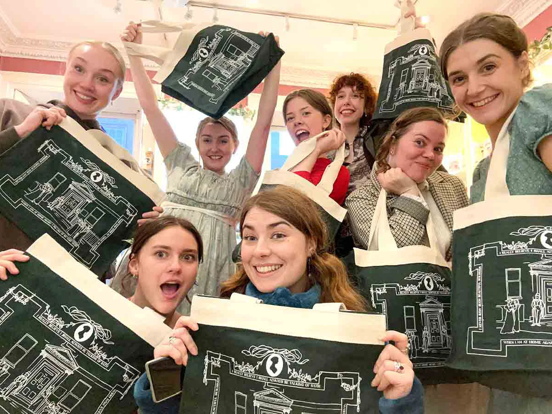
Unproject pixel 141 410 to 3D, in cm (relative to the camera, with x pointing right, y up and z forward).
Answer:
(-33, -50, 110)

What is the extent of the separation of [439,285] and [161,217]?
1.00m

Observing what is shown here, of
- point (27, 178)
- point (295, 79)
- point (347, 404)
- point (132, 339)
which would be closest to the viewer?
point (347, 404)

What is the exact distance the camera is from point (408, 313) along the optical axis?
131 cm

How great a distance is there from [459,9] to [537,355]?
3.57m

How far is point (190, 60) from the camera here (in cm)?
183

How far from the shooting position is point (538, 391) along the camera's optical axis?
1008 millimetres

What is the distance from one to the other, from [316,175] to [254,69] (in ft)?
1.64

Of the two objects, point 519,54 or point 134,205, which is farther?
point 134,205

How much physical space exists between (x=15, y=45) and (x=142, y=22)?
3.14 m

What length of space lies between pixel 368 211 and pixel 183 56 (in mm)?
981

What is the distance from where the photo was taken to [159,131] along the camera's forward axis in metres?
2.03

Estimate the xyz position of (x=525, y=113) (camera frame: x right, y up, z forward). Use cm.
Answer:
(61, 23, 110)

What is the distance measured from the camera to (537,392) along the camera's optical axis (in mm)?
1011

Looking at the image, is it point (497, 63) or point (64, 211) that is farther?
point (64, 211)

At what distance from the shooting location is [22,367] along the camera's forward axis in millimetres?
1131

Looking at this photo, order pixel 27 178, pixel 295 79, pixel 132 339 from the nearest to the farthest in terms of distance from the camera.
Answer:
pixel 132 339, pixel 27 178, pixel 295 79

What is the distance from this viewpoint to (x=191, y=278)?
61.7 inches

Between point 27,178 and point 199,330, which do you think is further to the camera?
point 27,178

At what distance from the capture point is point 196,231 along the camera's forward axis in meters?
1.66

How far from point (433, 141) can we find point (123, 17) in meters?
3.30

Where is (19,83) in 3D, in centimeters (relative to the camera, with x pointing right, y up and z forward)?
(-243, 117, 425)

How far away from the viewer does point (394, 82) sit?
1821 millimetres
